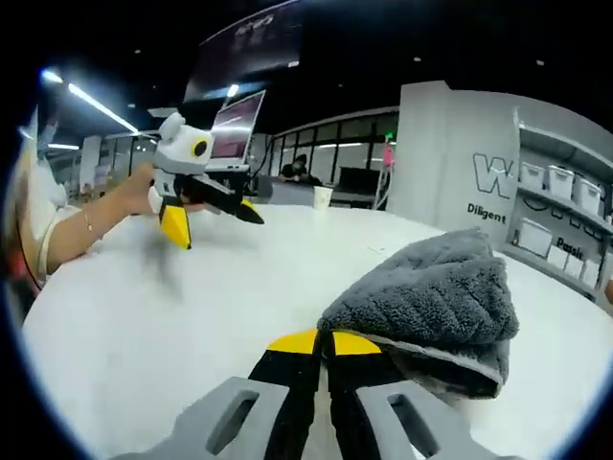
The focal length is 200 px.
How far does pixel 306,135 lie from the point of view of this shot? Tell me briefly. 15.2 feet from the camera.
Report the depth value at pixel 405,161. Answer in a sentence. It's roughly 7.8 feet from the lens.
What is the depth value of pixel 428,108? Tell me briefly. 6.5 feet, roughly.
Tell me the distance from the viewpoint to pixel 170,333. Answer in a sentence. The depth is 0.4 feet.
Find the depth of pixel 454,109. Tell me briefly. Close to 5.8 feet.
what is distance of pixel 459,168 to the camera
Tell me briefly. Maybe 6.4 feet.
